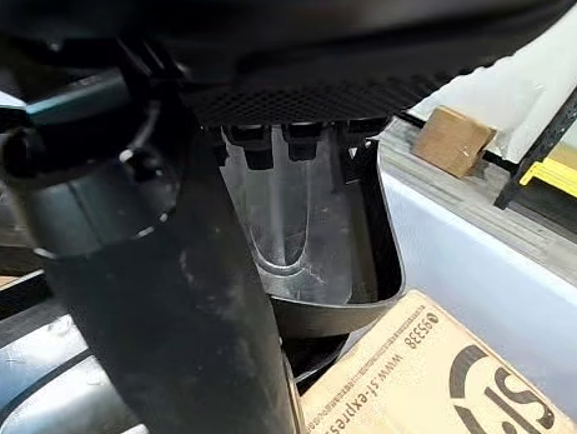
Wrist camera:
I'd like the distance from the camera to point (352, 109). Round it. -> Approximately 7 cm.
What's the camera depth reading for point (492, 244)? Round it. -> 30 cm, roughly.
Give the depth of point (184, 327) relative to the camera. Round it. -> 6 cm from the camera.
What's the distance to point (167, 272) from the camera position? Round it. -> About 6 cm from the camera.
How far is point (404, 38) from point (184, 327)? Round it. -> About 5 cm, straight-line.
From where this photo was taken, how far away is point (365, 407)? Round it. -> Close to 19 cm.
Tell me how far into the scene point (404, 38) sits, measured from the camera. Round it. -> Somewhere near 5 cm.
